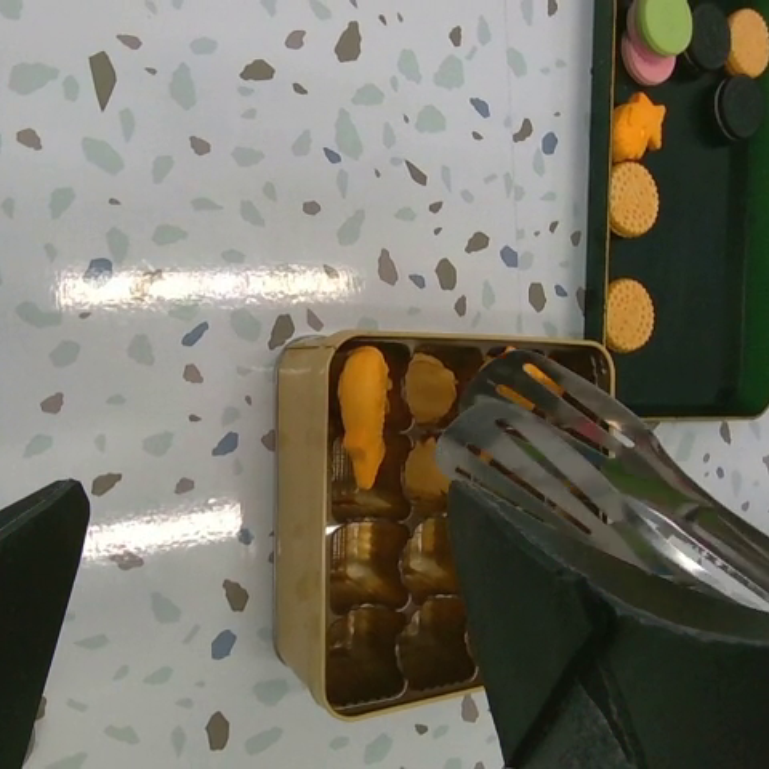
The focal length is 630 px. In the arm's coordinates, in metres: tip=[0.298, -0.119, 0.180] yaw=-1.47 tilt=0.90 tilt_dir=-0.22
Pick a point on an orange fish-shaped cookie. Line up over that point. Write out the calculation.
Orange fish-shaped cookie: pixel (635, 119)
Where the gripper would land: (149, 440)
Gap right in the image ≈ 0.303 m
Gap up in the image ≈ 0.201 m
Image right, in the arm's axes = (cos(yaw), sin(yaw)) = (cos(-1.47), sin(-1.47)) = (0.101, -0.995)
Image up, in the arm's axes = (-sin(yaw), cos(yaw)) = (0.995, 0.101)
Move = gap right × image right + gap up × image up = 0.303 × (0.101, -0.995) + 0.201 × (0.995, 0.101) = (0.231, -0.281) m
Target = tip + move = (0.298, -0.119) + (0.231, -0.281) = (0.529, -0.400) m
Length of the move = √(0.231² + (-0.281)²) = 0.364 m
Lined up before moving (within 0.02 m)? 0.364 ≥ 0.02, so no
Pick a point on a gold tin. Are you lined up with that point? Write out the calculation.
Gold tin: pixel (372, 633)
Where the gripper would land: (149, 440)
Gap right in the image ≈ 0.107 m
Gap up in the image ≈ -0.098 m
Image right, in the arm's axes = (cos(yaw), sin(yaw)) = (cos(-1.47), sin(-1.47)) = (0.101, -0.995)
Image up, in the arm's axes = (-sin(yaw), cos(yaw)) = (0.995, 0.101)
Move = gap right × image right + gap up × image up = 0.107 × (0.101, -0.995) + (-0.098) × (0.995, 0.101) = (-0.087, -0.116) m
Target = tip + move = (0.298, -0.119) + (-0.087, -0.116) = (0.211, -0.235) m
Length of the move = √((-0.087)² + (-0.116)²) = 0.145 m
Lined up (within 0.02 m)? 0.145 ≥ 0.02, so no
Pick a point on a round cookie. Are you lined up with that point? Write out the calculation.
Round cookie: pixel (628, 308)
Where the gripper would land: (149, 440)
Gap right in the image ≈ 0.304 m
Gap up in the image ≈ 0.080 m
Image right, in the arm's axes = (cos(yaw), sin(yaw)) = (cos(-1.47), sin(-1.47)) = (0.101, -0.995)
Image up, in the arm's axes = (-sin(yaw), cos(yaw)) = (0.995, 0.101)
Move = gap right × image right + gap up × image up = 0.304 × (0.101, -0.995) + 0.080 × (0.995, 0.101) = (0.110, -0.294) m
Target = tip + move = (0.298, -0.119) + (0.110, -0.294) = (0.408, -0.413) m
Length of the move = √(0.110² + (-0.294)²) = 0.314 m
Lined up (within 0.02 m)? 0.314 ≥ 0.02, so no
